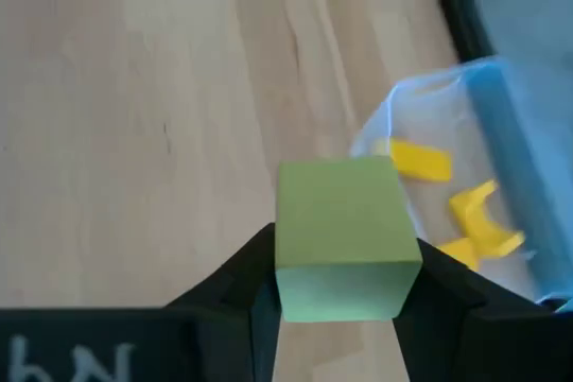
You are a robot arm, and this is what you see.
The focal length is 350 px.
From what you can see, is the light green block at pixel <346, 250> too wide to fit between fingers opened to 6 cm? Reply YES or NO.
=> NO
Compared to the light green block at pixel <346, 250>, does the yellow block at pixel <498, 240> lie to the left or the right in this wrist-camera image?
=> Right
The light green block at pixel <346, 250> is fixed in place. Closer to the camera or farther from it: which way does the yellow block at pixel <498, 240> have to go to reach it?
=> Closer
